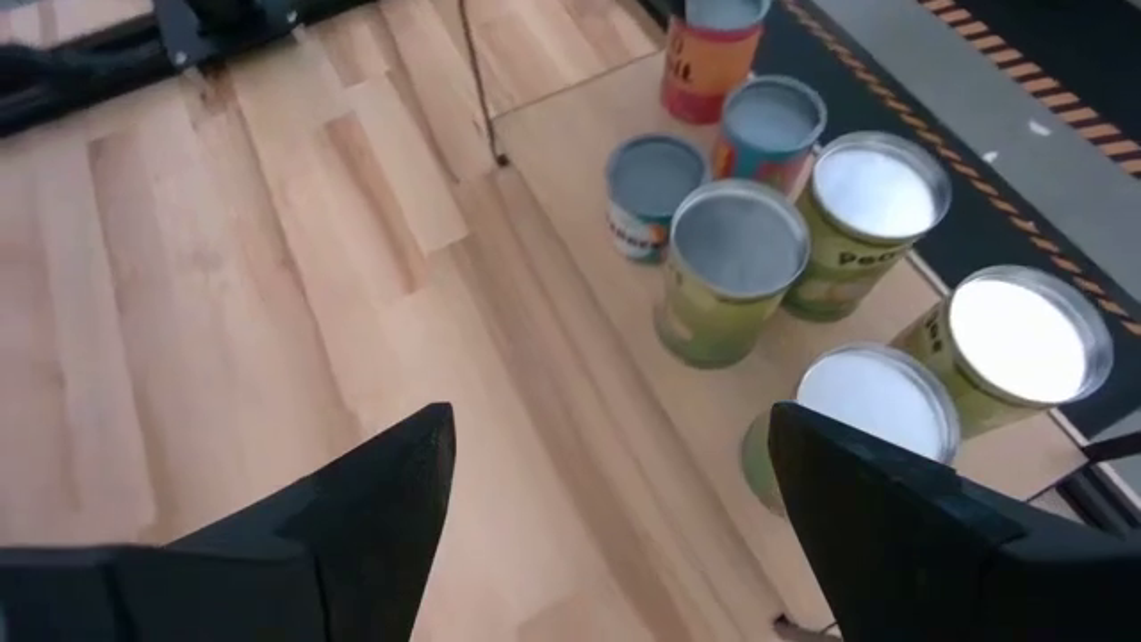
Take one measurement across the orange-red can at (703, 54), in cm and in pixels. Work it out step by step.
True size ≈ 5.8 cm
Edges: (668, 44), (749, 67)
Size in the image = √((749 − 668)² + (67 − 44)²) = 84 px
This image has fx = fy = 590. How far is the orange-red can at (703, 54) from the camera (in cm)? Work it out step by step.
Distance from the camera = focal length × true size ÷ size in the image = 590 × 5.8 ÷ 84 = 40.7 cm
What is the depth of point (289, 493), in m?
0.071
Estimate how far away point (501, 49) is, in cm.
55.3
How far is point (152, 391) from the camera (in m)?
0.423
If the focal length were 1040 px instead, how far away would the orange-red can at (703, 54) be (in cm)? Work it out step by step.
Distance from the camera = focal length × true size ÷ size in the image = 1040 × 5.8 ÷ 84 = 71.8 cm
